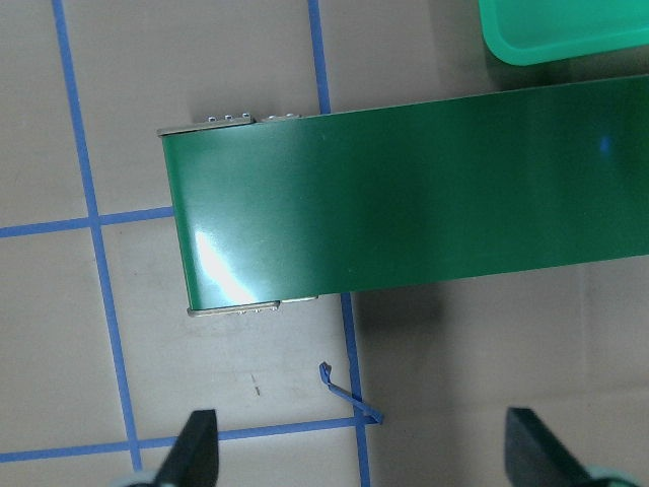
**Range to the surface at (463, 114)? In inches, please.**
15.1

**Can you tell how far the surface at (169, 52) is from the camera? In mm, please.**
446

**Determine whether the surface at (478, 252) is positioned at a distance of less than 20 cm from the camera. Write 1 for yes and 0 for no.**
0

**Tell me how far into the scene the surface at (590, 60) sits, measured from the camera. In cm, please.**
44.6

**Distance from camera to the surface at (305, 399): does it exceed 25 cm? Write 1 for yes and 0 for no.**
1

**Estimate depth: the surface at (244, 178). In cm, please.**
39.0

